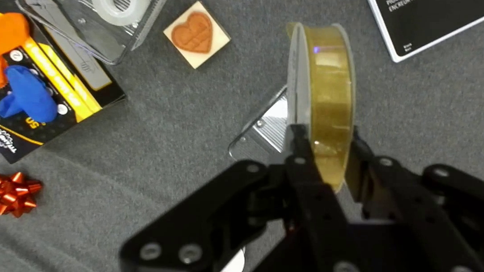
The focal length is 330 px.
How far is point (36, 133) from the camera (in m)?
0.346
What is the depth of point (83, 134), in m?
0.412
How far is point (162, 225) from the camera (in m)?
0.092
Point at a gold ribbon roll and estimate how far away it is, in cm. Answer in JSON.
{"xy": [320, 72], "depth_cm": 15.5}
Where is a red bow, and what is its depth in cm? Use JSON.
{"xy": [10, 193], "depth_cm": 41.0}
